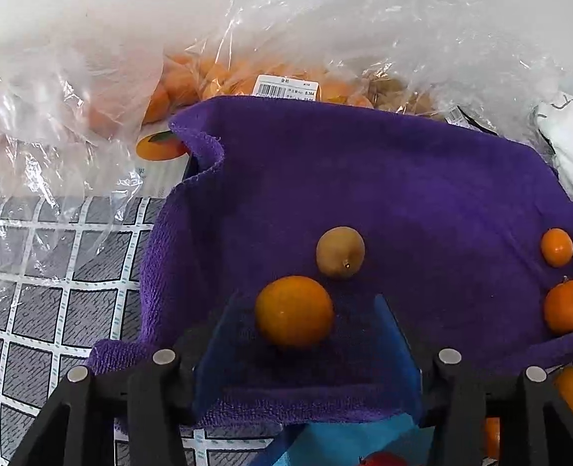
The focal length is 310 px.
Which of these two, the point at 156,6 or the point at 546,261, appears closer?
the point at 546,261

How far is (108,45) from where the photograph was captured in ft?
0.69

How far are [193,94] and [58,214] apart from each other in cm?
16.7

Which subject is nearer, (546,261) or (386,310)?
(386,310)

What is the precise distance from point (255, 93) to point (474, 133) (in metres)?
0.20

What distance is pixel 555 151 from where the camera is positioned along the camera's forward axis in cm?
27.5

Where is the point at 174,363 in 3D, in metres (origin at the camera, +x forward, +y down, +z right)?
(0.075, 0.036, -0.031)

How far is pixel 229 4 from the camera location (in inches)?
9.49

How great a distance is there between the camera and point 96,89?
0.18 m

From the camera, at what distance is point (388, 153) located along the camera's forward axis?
9.36 inches

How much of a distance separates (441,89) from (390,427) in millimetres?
298

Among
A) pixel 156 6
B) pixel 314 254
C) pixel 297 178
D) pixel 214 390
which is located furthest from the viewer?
pixel 156 6

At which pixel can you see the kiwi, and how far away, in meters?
[340, 252], 0.153 meters

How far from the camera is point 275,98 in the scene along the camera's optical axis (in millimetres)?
219

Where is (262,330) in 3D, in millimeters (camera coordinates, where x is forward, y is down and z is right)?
(129, 42, -11)

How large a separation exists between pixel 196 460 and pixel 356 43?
35.6 cm

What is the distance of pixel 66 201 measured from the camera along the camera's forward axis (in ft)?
0.56

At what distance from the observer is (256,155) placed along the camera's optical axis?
21.5 centimetres
